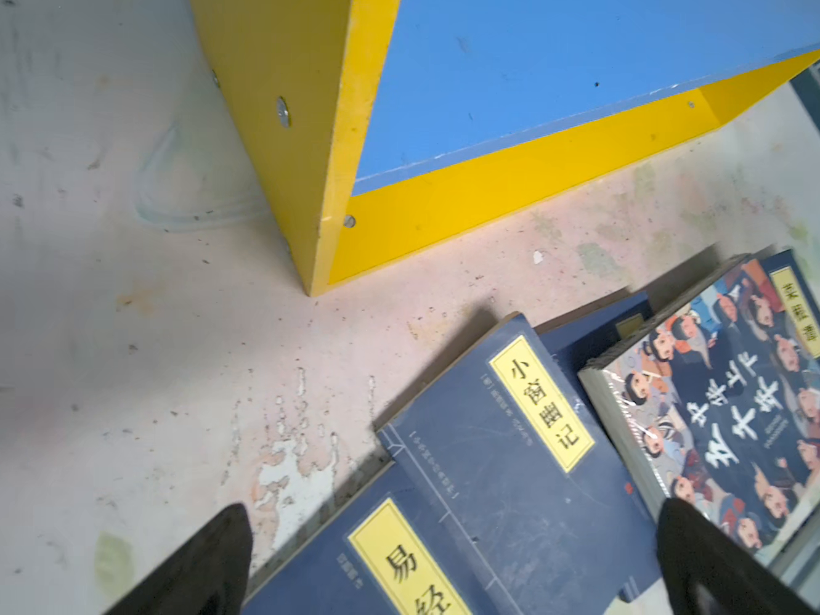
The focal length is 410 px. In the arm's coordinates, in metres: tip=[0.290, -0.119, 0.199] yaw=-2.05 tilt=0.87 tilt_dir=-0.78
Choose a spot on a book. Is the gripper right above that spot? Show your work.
Book: pixel (498, 441)
Going straight down, the gripper lands at: (347, 471)
Offset right in the picture ≈ 0.098 m
Offset up in the picture ≈ 0.016 m
Picture right, in the arm's axes = (cos(yaw), sin(yaw)) = (cos(-2.05), sin(-2.05)) = (-0.461, -0.887)
Picture up, in the arm's axes = (-sin(yaw), cos(yaw)) = (0.887, -0.461)
Move = offset right × picture right + offset up × picture up = 0.098 × (-0.461, -0.887) + 0.016 × (0.887, -0.461) = (-0.031, -0.094) m
Goal = tip + move = (0.290, -0.119) + (-0.031, -0.094) = (0.259, -0.213) m
Length of the move = √((-0.031)² + (-0.094)²) = 0.099 m
Lined up (within 0.02 m)? 0.099 ≥ 0.02, so no
